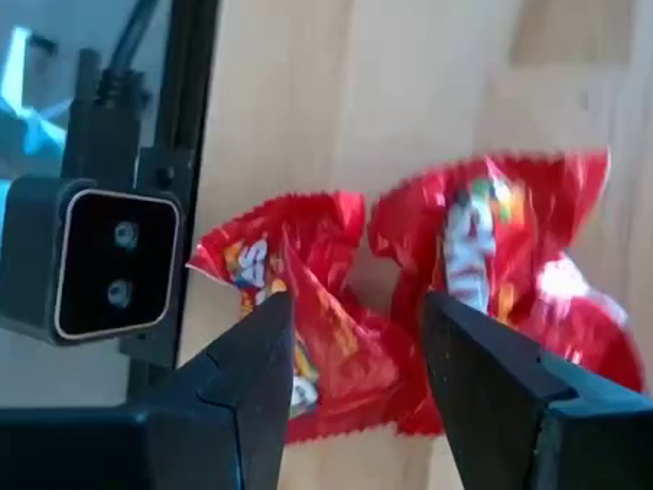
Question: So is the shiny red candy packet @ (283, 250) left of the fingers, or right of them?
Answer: Left

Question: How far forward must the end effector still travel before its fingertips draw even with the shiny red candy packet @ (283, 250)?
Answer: 3.0 cm

